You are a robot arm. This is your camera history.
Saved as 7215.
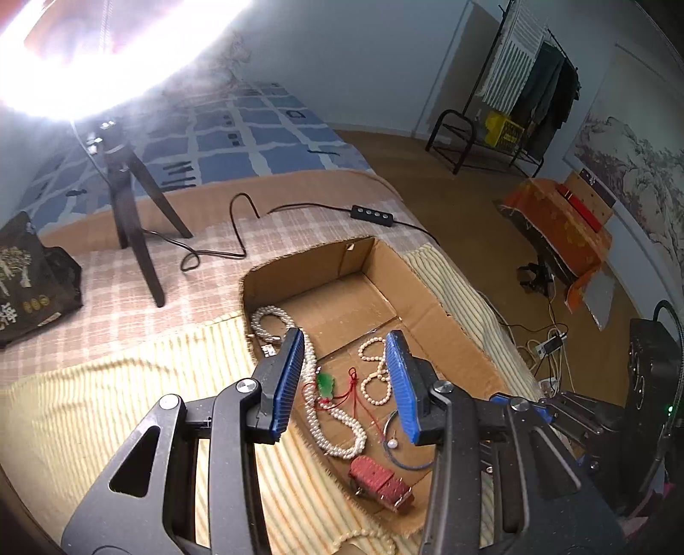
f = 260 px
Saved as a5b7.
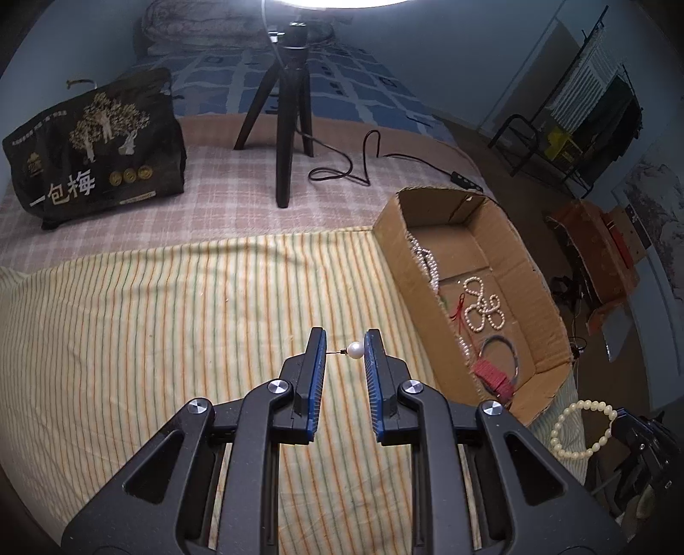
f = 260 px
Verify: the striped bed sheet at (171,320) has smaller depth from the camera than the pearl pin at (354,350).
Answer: No
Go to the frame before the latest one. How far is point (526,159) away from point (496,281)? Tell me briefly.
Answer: From point (526,159) to point (496,281) it is 226.3 centimeters.
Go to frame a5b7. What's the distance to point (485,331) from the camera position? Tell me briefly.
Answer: Measured from the camera, point (485,331) is 26.8 centimeters away.
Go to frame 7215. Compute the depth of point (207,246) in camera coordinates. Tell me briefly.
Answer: The z-distance from the camera to point (207,246) is 31.1 centimeters.
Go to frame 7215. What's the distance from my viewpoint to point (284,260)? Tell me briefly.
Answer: Along the camera's viewing axis, point (284,260) is 24.5 centimeters out.
